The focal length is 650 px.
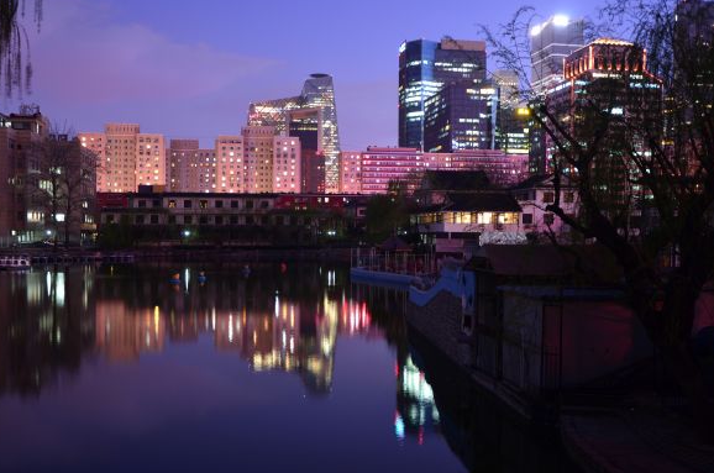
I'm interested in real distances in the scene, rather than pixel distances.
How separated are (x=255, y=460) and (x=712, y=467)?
9.19 metres

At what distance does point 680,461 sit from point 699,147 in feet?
19.6

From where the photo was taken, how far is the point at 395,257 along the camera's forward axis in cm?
5994

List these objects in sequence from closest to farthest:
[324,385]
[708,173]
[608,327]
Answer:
1. [708,173]
2. [608,327]
3. [324,385]

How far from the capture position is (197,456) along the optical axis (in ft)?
48.8

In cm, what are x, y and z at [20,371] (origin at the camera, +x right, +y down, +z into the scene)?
(-1152, 461, 2217)

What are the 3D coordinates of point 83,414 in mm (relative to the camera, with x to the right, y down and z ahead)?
(-7561, 4916, 17921)

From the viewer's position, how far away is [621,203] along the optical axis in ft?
45.9

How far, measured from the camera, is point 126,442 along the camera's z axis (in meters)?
15.8

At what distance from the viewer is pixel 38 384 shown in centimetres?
2065

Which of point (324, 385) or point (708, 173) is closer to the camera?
point (708, 173)

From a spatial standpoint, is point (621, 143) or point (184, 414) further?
point (184, 414)

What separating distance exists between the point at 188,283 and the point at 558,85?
44.7 m

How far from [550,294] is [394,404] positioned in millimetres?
6559

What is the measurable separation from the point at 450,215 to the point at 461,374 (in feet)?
160

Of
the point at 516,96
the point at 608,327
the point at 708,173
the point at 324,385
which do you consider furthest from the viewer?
the point at 324,385

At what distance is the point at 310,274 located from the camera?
218ft

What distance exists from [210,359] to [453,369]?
9.46 m

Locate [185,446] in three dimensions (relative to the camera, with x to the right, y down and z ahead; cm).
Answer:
(-410, 503, 1555)

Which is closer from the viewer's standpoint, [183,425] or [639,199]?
[639,199]

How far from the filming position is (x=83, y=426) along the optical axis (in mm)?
16861

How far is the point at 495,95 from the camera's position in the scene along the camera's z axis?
16.1 metres

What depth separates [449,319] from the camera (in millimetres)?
24283
